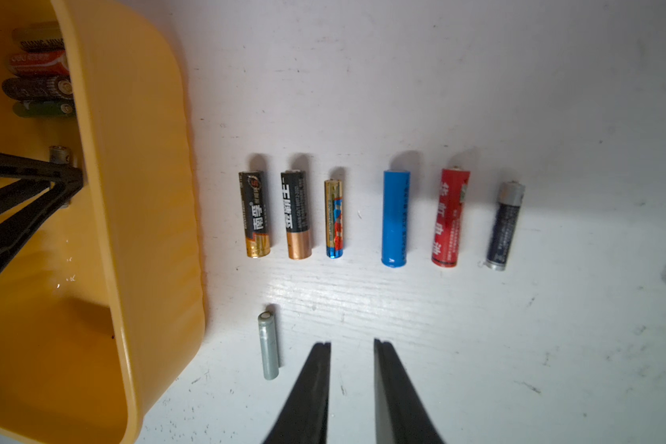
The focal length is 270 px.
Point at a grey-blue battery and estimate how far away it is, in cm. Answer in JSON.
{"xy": [394, 178], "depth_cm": 13.5}
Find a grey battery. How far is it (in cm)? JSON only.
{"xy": [513, 190], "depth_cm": 12.8}
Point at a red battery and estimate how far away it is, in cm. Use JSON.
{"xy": [455, 178], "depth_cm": 12.9}
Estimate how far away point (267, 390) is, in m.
0.20
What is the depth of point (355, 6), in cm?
13.5
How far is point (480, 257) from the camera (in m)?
0.14
